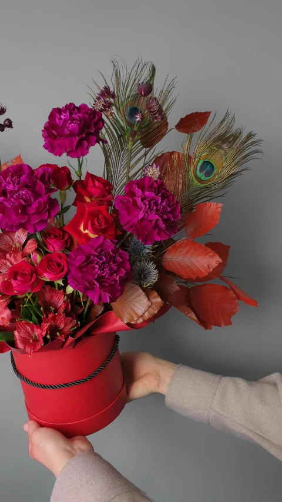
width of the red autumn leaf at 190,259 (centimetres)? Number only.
4.4
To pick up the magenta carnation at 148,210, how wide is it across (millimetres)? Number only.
71
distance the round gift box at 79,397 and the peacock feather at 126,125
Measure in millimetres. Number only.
336
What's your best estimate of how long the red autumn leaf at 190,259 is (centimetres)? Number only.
6.7
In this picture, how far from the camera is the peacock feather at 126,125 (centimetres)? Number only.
83.1
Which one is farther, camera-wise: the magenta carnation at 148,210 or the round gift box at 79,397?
round gift box
